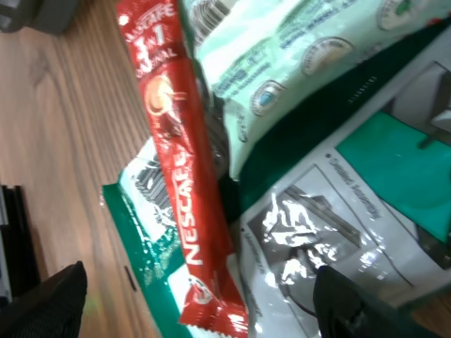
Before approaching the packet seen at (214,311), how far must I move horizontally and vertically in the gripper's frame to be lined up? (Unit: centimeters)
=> 0.6 cm to the right and 3.2 cm down
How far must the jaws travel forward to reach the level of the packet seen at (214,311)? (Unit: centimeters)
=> 1.5 cm
